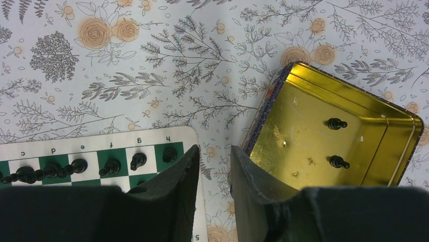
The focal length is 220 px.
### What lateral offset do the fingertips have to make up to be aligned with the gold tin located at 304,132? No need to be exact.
Maybe 5in right.

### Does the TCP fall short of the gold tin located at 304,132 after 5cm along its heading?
Yes.

